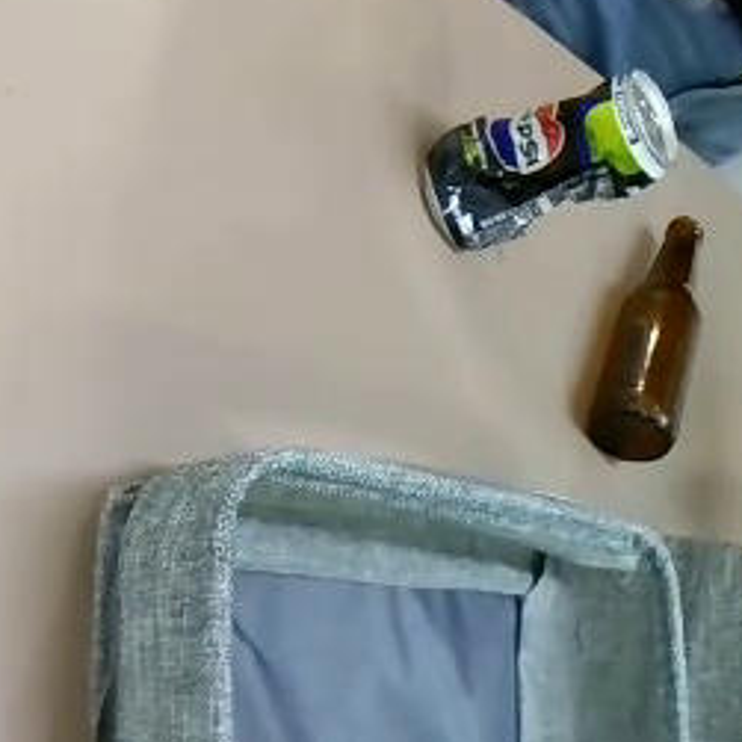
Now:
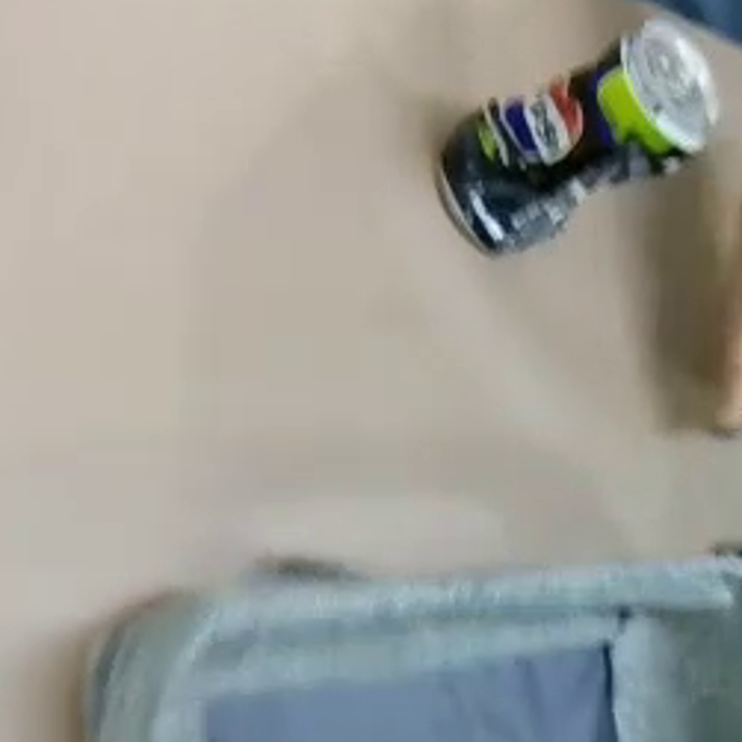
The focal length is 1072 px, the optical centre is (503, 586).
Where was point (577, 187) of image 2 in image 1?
[544, 200]
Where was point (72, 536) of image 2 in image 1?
[98, 400]
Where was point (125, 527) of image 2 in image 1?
[143, 404]
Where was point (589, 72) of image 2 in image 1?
[578, 102]
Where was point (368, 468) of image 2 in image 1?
[342, 403]
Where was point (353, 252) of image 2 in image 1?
[350, 219]
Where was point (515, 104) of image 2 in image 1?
[501, 122]
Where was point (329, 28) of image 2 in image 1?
[352, 28]
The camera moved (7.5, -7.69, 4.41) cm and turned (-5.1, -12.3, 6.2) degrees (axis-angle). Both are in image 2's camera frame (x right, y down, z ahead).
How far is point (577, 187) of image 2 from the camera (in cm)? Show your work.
In image 1: (544, 200)
Lens distortion: too large to triangulate
Depth ~ 45.6 cm
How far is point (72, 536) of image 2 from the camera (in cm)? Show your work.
In image 1: (98, 400)
Lens distortion: too large to triangulate
Depth ~ 36.4 cm
